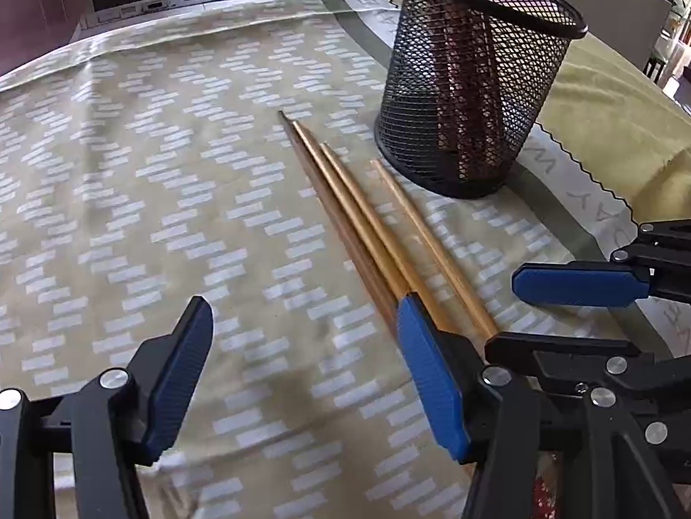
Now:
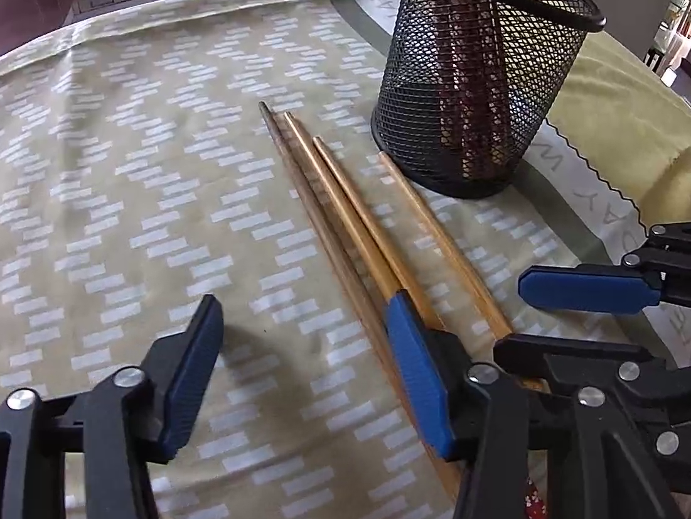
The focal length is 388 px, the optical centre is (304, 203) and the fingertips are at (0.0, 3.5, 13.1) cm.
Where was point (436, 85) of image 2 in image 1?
[433, 93]
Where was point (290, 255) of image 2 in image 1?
[299, 248]
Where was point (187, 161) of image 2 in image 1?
[203, 165]
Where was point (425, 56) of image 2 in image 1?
[422, 66]
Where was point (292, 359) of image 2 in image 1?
[301, 342]
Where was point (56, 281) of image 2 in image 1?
[79, 272]
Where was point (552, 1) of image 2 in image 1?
[541, 13]
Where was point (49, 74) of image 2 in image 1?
[69, 84]
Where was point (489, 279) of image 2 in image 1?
[484, 272]
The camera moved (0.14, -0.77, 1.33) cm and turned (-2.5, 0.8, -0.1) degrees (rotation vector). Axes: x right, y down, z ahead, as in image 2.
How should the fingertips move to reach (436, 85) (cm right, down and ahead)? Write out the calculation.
Match in image 1: (433, 93)
Lens distortion: small
Corrected for the turn = (433, 93) rotated by (2.5, -0.8, 0.1) degrees = (429, 75)
Shift in y = 75 − 85 = -10 px
Pixels from centre = 75 − 203 = -128 px
Depth = (focal length × move down − pixels from centre × move ahead) ÷ shift = (388 × (-0.77) − (-128) × 1.33) ÷ (-10) = (-298.76 − (-170.24)) ÷ (-10) = -128.52 ÷ (-10) = 12.9 cm
Right of the camera ≈ 4.8 cm
Down from the camera ≈ -4.2 cm
From the fingertips = (right, down, depth) − fingertips = (4.8, -4.2, 12.9) − (0.0, 3.5, 13.1) = (4.8, -7.7, -0.2) cm
If I closed now, would that point be between the fingertips? no
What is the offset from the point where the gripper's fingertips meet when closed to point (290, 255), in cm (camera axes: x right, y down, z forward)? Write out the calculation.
Match in image 1: (299, 248)
Lens distortion: small
Corrected for the turn = (299, 248) rotated by (2.5, -0.8, 0.1) degrees = (294, 231)
Shift in y = 231 − 255 = -24 px
Pixels from centre = 231 − 203 = 28 px
Depth = (focal length × move down − pixels from centre × move ahead) ÷ shift = (388 × (-0.77) − 28 × 1.33) ÷ (-24) = (-298.76 − 37.24) ÷ (-24) = -336 ÷ (-24) = 14.0 cm
Right of the camera = (x − centre x) × depth ÷ focal length = (290 − 304) × 14.0 ÷ 388 = -0.5 cm
Down from the camera = (y − centre y) × depth ÷ focal length = (255 − 203) × 14.0 ÷ 388 = 1.9 cm
From the fingertips = (right, down, depth) − fingertips = (-0.5, 1.9, 14.0) − (0.0, 3.5, 13.1) = (-0.5, -1.6, 0.9) cm
If I closed now, would that point be between the fingertips? maybe
